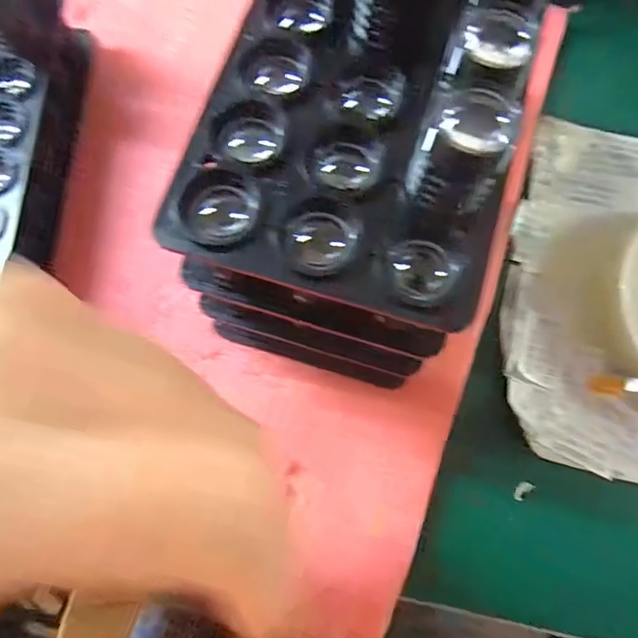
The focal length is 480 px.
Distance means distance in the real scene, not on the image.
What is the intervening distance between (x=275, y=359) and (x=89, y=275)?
0.107 meters

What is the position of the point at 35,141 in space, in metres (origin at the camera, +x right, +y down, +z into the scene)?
(-0.139, -0.086, 0.234)

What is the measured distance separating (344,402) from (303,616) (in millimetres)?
95

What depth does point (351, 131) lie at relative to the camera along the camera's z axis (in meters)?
0.162

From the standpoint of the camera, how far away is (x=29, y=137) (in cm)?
23.2

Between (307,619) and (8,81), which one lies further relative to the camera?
(8,81)

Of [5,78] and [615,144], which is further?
[615,144]

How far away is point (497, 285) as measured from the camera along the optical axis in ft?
0.856

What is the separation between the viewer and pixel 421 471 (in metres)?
0.226

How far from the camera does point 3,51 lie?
0.243 m

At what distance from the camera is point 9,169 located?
0.736 ft

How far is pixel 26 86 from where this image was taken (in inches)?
9.50

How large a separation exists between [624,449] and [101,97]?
13.58 inches

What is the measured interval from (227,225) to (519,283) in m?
0.178

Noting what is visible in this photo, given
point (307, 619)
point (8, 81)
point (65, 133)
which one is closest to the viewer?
point (307, 619)

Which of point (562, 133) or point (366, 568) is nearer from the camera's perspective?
point (366, 568)

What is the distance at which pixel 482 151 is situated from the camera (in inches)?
4.76

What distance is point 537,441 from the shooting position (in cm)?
23.8

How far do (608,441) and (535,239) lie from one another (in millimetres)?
111

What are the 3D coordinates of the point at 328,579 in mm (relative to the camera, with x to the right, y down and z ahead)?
(4, 117, 215)

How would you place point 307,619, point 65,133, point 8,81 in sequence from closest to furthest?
point 307,619
point 8,81
point 65,133

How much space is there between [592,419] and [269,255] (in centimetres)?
19.3

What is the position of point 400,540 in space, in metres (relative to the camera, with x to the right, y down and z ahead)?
(0.036, 0.100, 0.218)
